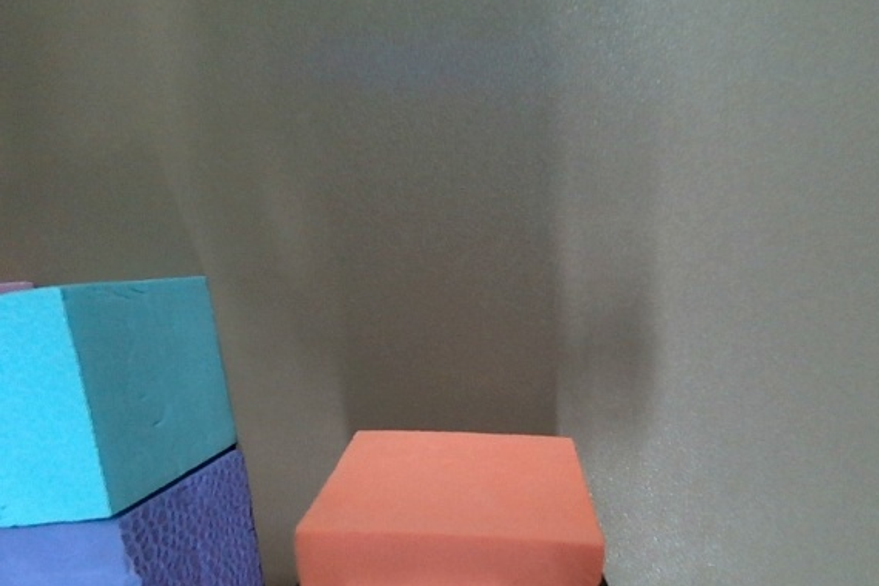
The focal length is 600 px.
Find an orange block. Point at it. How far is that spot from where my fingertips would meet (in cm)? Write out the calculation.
Where the fingertips would meet: pixel (458, 565), depth ≈ 16.4 cm
Orange block: pixel (451, 546), depth ≈ 11.5 cm
Forward = object depth - fingertip depth = 11.5 - 16.4 = -4.9 cm
Right of the fingertips ≈ 0.2 cm
Down from the fingertips ≈ -2.1 cm
Total distance = √(forward² + right² + down²) = √((-4.9)² + 0.2² + (-2.1)²) = 5.3 cm
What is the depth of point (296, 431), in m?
0.21
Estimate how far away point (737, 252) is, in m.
0.18
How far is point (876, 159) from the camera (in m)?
0.17
